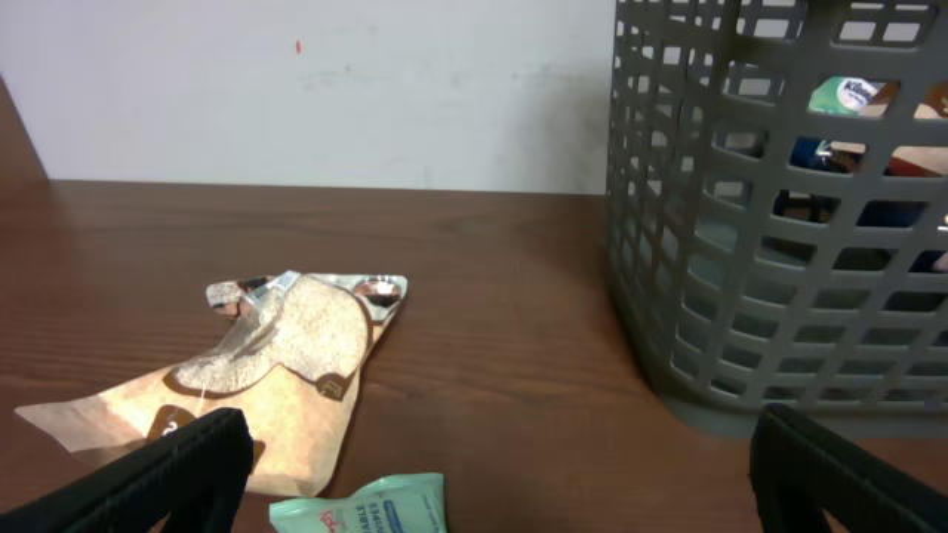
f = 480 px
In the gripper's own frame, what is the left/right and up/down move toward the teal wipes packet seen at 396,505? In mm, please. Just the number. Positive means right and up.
-38, -128
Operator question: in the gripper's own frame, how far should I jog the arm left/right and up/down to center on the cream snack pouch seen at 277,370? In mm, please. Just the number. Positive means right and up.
-129, -124
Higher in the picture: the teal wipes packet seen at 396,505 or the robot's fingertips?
the robot's fingertips
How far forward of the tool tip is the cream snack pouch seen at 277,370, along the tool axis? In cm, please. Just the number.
17.8
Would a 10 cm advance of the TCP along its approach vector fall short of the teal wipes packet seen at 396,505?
no
